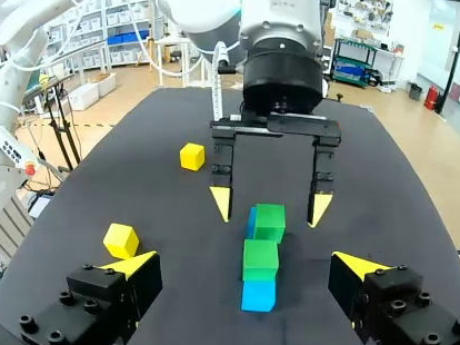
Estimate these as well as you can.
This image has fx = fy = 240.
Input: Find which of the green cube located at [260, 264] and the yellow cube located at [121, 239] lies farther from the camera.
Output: The yellow cube.
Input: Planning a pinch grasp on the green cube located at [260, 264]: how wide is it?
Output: Approximately 1.2 in.
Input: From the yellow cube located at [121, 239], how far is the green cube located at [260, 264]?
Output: Approximately 6.1 in.
